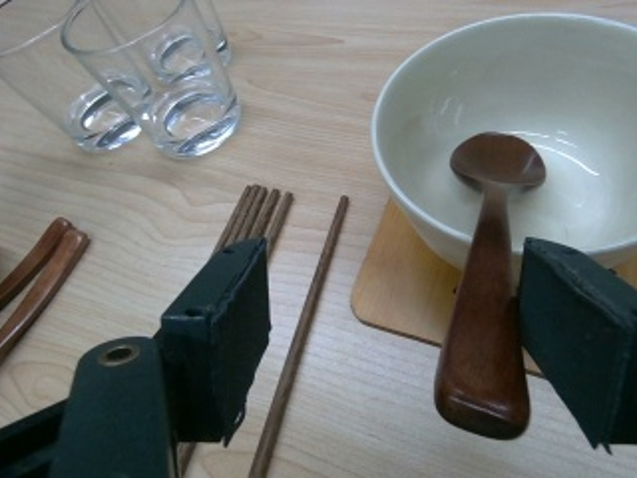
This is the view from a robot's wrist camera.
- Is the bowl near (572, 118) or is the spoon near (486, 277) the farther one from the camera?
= bowl
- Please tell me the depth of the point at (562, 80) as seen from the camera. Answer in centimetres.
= 18.7
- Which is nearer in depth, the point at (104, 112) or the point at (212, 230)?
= point at (212, 230)
